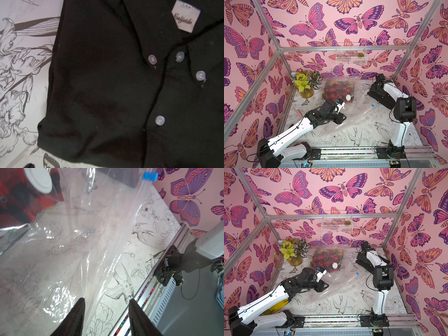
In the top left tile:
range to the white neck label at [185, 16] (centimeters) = 16
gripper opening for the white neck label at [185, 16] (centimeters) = 3
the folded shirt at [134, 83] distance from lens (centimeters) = 16
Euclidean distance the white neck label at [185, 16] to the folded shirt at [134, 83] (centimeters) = 10
